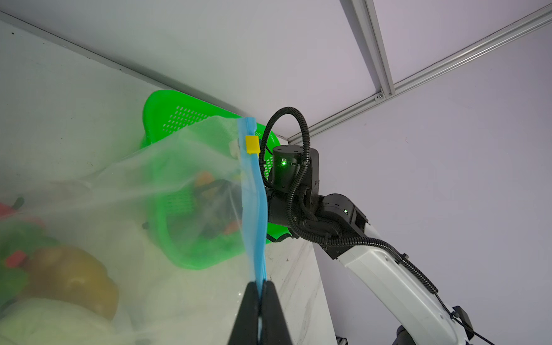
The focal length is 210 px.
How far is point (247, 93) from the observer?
56.8 cm

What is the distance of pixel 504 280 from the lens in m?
0.592

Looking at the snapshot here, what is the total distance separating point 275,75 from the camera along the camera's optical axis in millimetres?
534

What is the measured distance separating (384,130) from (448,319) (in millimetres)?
581

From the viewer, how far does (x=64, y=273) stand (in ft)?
0.747

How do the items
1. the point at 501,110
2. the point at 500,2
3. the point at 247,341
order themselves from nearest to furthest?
the point at 247,341
the point at 500,2
the point at 501,110

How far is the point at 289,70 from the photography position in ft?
1.744

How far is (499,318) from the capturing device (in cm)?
59.1

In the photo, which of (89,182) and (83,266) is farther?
(89,182)

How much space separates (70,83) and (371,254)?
0.495m

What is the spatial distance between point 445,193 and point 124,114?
0.842 m

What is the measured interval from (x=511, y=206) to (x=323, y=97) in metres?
0.561

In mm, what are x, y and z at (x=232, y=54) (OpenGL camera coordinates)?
(-93, 231, -440)

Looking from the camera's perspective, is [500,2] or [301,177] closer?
[301,177]

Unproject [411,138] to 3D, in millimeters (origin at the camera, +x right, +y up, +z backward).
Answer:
(434, 102, -719)

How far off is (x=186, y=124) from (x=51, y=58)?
0.202 m

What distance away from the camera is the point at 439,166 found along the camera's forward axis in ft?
2.224

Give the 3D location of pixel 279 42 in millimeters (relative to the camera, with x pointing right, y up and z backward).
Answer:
(6, 255, -448)

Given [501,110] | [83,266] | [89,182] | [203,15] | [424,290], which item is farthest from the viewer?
[501,110]

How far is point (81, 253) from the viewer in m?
0.248

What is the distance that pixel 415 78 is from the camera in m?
0.703

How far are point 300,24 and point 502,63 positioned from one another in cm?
59.9
